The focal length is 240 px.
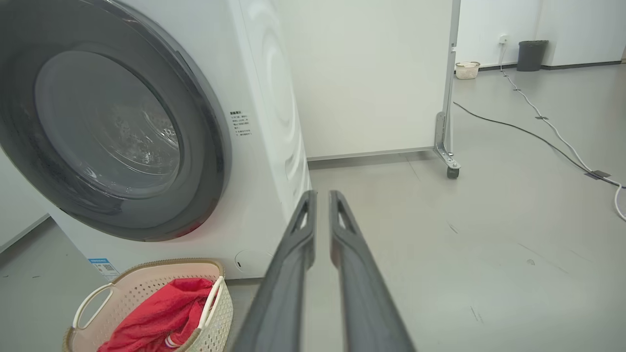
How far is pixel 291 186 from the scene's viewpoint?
0.594 m

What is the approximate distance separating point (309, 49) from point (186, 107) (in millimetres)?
658

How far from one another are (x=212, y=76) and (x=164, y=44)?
76 millimetres

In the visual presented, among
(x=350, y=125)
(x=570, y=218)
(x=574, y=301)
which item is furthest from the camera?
(x=350, y=125)

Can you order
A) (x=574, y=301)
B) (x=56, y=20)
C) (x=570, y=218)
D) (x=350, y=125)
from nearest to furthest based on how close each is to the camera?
(x=56, y=20), (x=574, y=301), (x=570, y=218), (x=350, y=125)

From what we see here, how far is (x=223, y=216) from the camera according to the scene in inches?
20.90

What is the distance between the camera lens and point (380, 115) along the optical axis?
0.984 meters

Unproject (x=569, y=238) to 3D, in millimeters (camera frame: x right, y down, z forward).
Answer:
(673, 116, 590)

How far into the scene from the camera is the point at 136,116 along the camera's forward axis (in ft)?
1.454

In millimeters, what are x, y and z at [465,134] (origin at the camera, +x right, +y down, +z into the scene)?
(825, -322, 1262)

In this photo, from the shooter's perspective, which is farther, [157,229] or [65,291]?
[65,291]

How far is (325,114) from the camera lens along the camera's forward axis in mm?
999

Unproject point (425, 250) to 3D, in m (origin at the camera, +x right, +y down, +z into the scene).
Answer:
(0.312, 0.153, 0.653)

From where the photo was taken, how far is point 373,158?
1.209 metres

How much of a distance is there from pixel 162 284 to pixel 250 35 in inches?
22.80

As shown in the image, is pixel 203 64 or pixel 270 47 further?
pixel 270 47

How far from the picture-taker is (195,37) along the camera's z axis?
35.5 centimetres

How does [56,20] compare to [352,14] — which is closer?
[56,20]

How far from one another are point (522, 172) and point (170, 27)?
3.729 ft

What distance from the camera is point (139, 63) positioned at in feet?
1.149

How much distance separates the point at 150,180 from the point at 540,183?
1.172 meters

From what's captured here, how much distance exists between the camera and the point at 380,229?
0.758 m

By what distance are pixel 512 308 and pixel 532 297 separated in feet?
0.188
